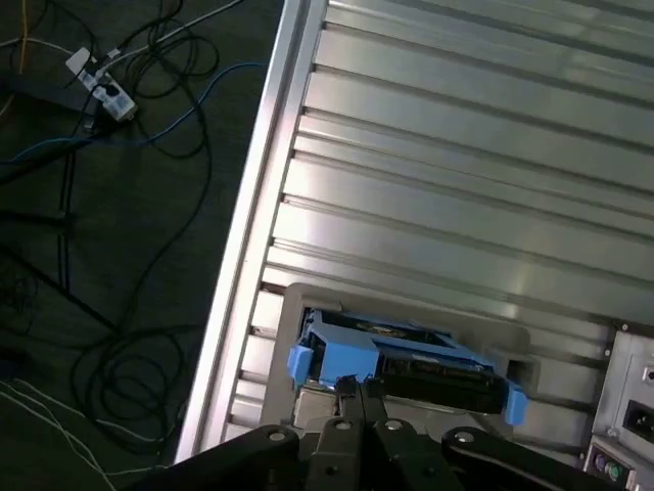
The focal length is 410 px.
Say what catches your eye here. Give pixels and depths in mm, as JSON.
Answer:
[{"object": "white power strip", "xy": [102, 87], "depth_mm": 1135}]

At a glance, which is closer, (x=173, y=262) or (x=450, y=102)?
(x=450, y=102)

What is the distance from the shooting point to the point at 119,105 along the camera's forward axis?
3.769 ft

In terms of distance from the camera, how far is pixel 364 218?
35.6 centimetres

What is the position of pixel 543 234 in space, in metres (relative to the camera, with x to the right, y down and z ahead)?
(0.193, -0.014, 0.358)

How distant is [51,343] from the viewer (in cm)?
116.6

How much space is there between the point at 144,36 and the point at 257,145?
1089mm

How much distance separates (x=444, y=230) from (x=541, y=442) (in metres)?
0.207

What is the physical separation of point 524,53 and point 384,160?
160mm

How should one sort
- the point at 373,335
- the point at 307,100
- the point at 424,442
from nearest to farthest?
the point at 424,442, the point at 373,335, the point at 307,100

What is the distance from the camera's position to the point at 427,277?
14.02 inches

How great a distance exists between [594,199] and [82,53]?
4.372 ft

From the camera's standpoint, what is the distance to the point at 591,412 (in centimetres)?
35.6

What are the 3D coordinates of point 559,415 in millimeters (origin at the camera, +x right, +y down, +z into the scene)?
(207, 147, 355)

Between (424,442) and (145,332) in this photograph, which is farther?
(145,332)

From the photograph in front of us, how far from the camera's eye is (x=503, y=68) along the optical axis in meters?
0.360

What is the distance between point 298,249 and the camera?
357 mm

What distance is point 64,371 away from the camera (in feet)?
3.837
